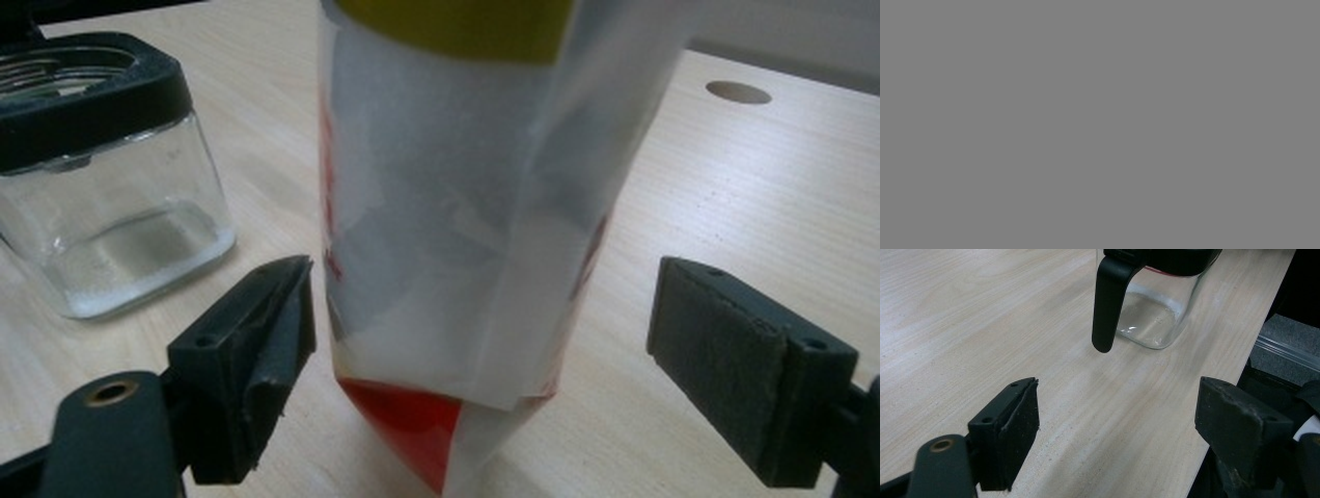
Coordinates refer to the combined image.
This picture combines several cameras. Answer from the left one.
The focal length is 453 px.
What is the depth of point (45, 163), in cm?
13.6
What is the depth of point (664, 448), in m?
0.15
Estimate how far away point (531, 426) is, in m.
0.15
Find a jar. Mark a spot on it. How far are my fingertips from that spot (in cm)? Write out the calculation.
Where the fingertips would meet: pixel (475, 275), depth ≈ 11.2 cm
Jar: pixel (101, 195), depth ≈ 15.5 cm
Ahead = object depth - fingertip depth = 15.5 - 11.2 = 4.3 cm
Right of the fingertips ≈ -12.5 cm
Down from the fingertips ≈ -2.5 cm
Straight-line distance = √(ahead² + right² + down²) = √(4.3² + (-12.5)² + (-2.5)²) = 13.5 cm
